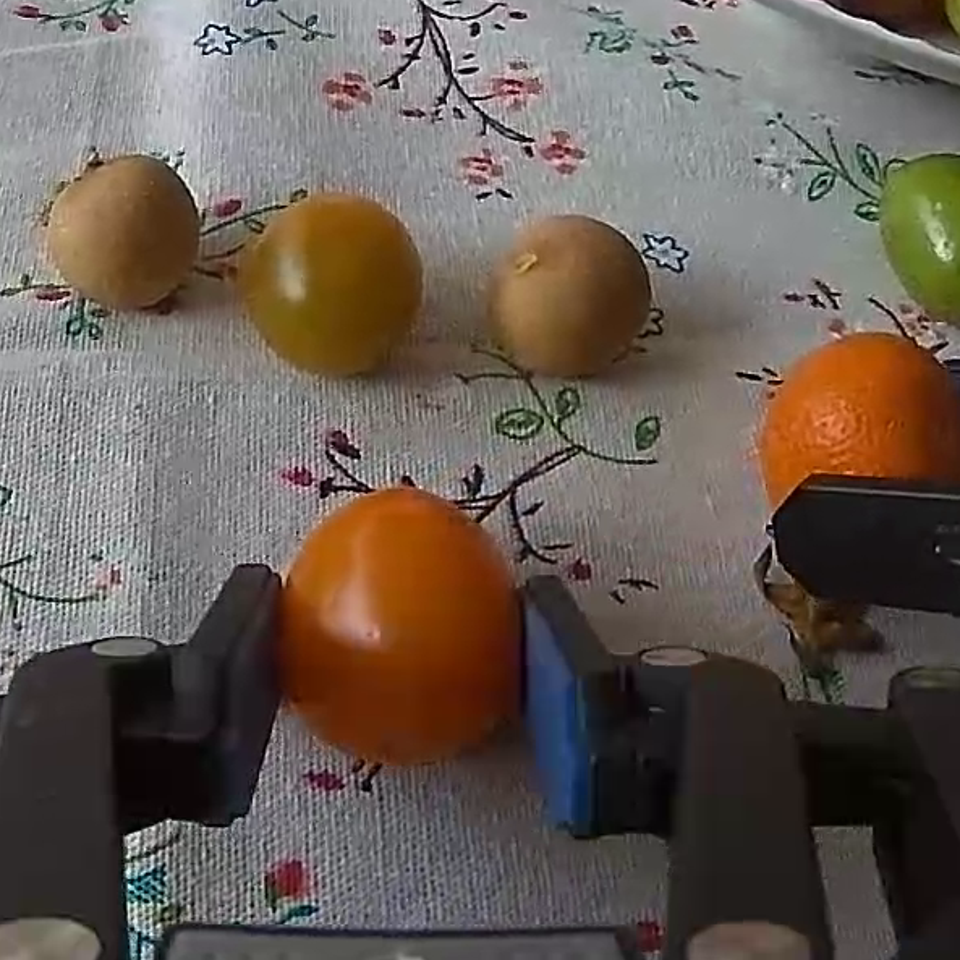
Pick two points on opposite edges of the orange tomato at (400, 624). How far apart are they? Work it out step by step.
True size ≈ 3.4 cm
Opposite edges: (400, 488), (400, 766)
Apparent size = 766 - 488 = 278 px
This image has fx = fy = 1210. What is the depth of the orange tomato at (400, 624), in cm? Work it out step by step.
Depth = focal length * true size / apparent size = 1210 * 3.4 / 278 = 14.8 cm
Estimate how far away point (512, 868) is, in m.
0.144
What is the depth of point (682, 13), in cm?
27.9
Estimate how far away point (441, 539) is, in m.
0.141
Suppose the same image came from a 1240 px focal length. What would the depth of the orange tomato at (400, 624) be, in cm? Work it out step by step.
Depth = focal length * true size / apparent size = 1240 * 3.4 / 278 = 15.2 cm
